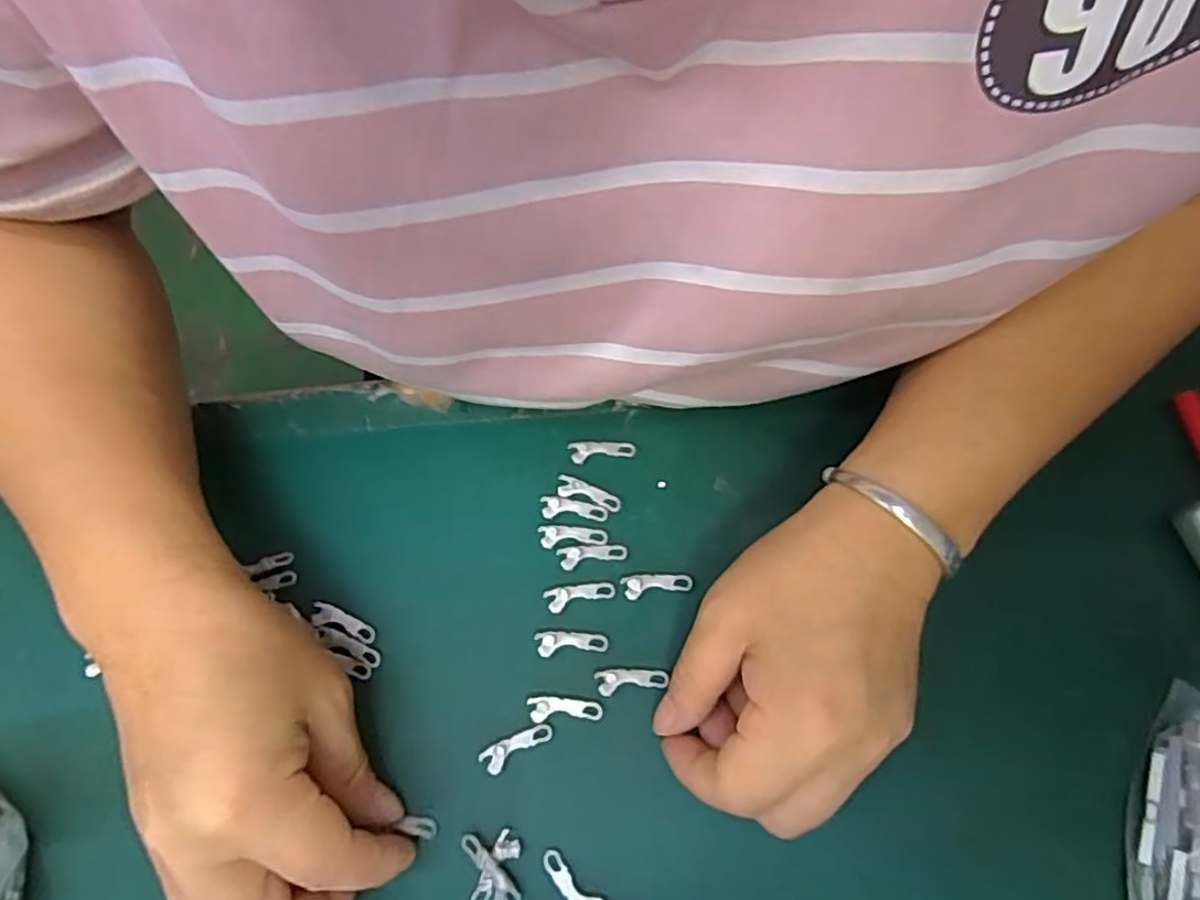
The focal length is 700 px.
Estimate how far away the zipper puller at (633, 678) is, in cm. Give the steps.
Edges: (597, 685), (668, 674)
Actual size ≈ 2.8 cm
Size in pixels = √((668 - 597)² + (685 - 674)²) = 72 px
Distance from the camera = focal length × actual size / size in pixels = 700 × 2.8 / 72 = 27.2 cm
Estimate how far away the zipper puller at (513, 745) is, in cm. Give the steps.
Edges: (485, 769), (550, 726)
Actual size ≈ 3.0 cm
Size in pixels = √((550 - 485)² + (769 - 726)²) = 78 px
Distance from the camera = focal length × actual size / size in pixels = 700 × 3.0 / 78 = 26.9 cm
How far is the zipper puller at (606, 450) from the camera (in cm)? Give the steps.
Edges: (570, 454), (635, 445)
Actual size ≈ 2.9 cm
Size in pixels = √((635 - 570)² + (454 - 445)²) = 66 px
Distance from the camera = focal length × actual size / size in pixels = 700 × 2.9 / 66 = 30.8 cm
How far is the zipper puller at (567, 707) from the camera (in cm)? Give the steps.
Edges: (529, 712), (603, 708)
Actual size ≈ 2.9 cm
Size in pixels = √((603 - 529)² + (712 - 708)²) = 74 px
Distance from the camera = focal length × actual size / size in pixels = 700 × 2.9 / 74 = 27.4 cm
